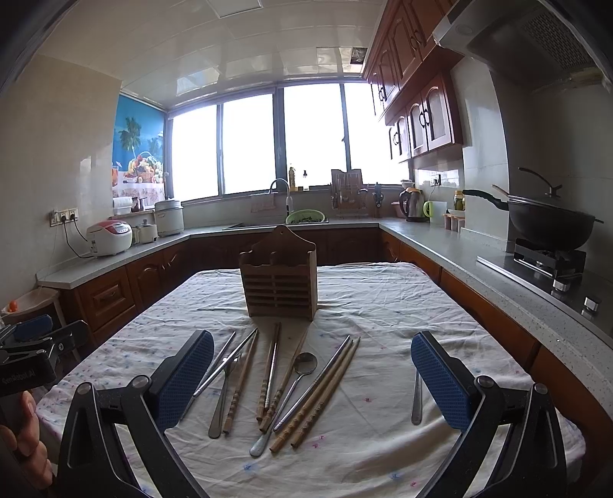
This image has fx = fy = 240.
closer to camera (the spot at pixel <315, 138> vs the spot at pixel <474, 115>):
the spot at pixel <474, 115>
camera range gap the spot at pixel <271, 81> over the spot at pixel <473, 120>:
46 in
farthest of the spot at pixel <487, 169> and the spot at pixel <446, 326>:
the spot at pixel <487, 169>
